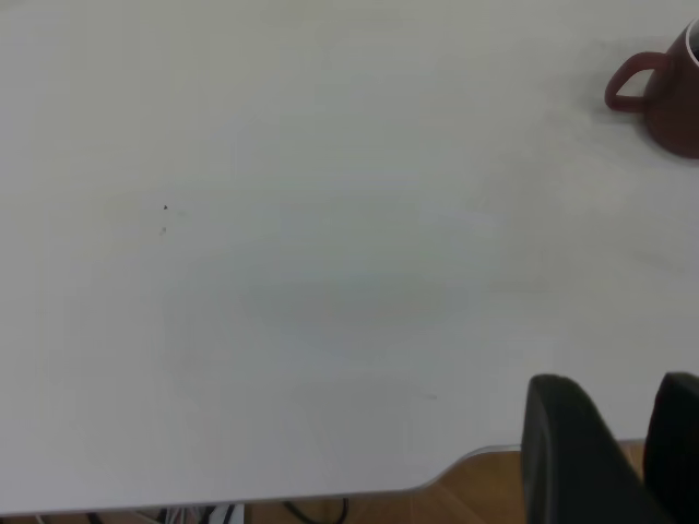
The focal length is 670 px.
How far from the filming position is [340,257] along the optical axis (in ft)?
1.759

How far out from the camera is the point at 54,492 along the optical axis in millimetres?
463

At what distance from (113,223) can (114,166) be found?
58 mm

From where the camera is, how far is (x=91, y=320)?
521 millimetres

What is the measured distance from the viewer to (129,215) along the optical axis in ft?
1.848

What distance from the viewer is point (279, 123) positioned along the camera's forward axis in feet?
1.969

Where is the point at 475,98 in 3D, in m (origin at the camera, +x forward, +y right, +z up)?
(0.602, 0.106, 0.154)

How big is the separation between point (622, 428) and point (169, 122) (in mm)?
449

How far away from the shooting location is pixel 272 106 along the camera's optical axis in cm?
60.9

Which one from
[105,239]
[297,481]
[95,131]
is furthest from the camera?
[95,131]

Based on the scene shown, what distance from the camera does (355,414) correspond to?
0.478 metres

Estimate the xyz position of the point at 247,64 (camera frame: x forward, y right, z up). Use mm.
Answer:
(633, -103, 194)

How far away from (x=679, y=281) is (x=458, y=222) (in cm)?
17.2

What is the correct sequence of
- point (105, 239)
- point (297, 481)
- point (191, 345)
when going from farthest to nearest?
point (105, 239) > point (191, 345) > point (297, 481)

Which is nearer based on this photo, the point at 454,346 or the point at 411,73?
the point at 454,346

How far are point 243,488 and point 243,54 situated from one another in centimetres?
40.0

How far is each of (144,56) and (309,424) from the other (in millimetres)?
394

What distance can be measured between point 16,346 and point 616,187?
1.607 feet

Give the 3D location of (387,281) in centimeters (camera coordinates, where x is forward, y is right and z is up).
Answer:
(52.4, 2.4, -0.9)

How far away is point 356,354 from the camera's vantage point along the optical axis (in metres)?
0.498

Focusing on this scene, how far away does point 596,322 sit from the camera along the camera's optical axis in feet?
1.641

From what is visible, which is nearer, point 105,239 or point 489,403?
point 489,403

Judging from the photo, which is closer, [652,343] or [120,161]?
[652,343]
